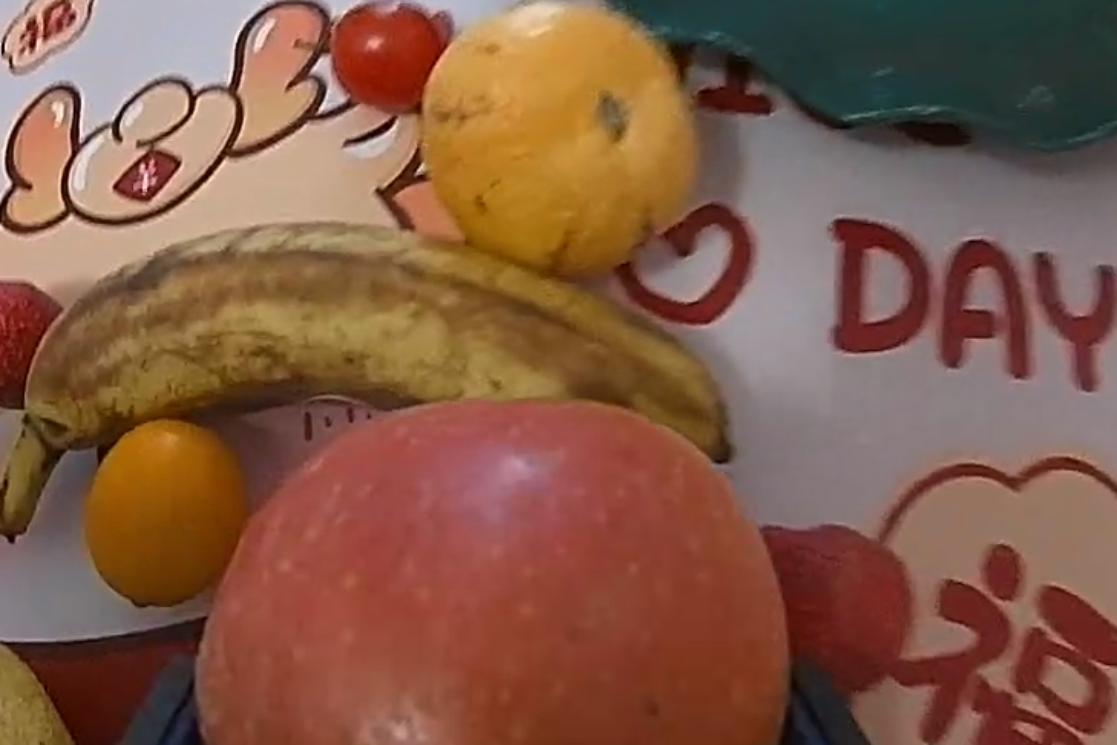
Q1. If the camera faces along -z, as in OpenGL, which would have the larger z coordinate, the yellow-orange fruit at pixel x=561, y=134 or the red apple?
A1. The red apple

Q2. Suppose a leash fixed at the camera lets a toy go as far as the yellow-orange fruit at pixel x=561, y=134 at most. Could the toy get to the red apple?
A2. Yes

